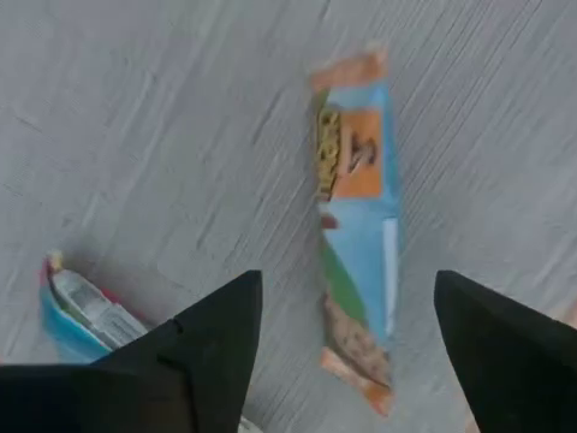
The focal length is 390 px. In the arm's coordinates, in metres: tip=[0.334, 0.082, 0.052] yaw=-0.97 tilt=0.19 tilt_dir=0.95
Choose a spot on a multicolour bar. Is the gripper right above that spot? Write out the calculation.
Multicolour bar: pixel (355, 271)
Spot straight below the gripper: (347, 239)
Gap right in the image ≈ 0.004 m
Gap up in the image ≈ -0.014 m
Image right, in the arm's axes = (cos(yaw), sin(yaw)) = (cos(-0.97), sin(-0.97)) = (0.565, -0.825)
Image up, in the arm's axes = (-sin(yaw), cos(yaw)) = (0.825, 0.565)
Move = gap right · image right + gap up · image up = 0.004 · (0.565, -0.825) + (-0.014) · (0.825, 0.565) = (-0.009, -0.011) m
Target = tip + move = (0.334, 0.082) + (-0.009, -0.011) = (0.325, 0.071) m
Length of the move = √((-0.009)² + (-0.011)²) = 0.014 m
Lined up (within 0.02 m)? 0.014 < 0.02, so yes
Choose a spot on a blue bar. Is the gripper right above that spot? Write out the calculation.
Blue bar: pixel (89, 315)
Spot straight below the gripper: (347, 239)
Gap right in the image ≈ -0.123 m
Gap up in the image ≈ -0.041 m
Image right, in the arm's axes = (cos(yaw), sin(yaw)) = (cos(-0.97), sin(-0.97)) = (0.565, -0.825)
Image up, in the arm's axes = (-sin(yaw), cos(yaw)) = (0.825, 0.565)
Move = gap right · image right + gap up · image up = -0.123 · (0.565, -0.825) + (-0.041) · (0.825, 0.565) = (-0.103, 0.078) m
Target = tip + move = (0.334, 0.082) + (-0.103, 0.078) = (0.231, 0.160) m
Length of the move = √((-0.103)² + 0.078²) = 0.129 m
Lined up (within 0.02 m)? 0.129 ≥ 0.02, so no
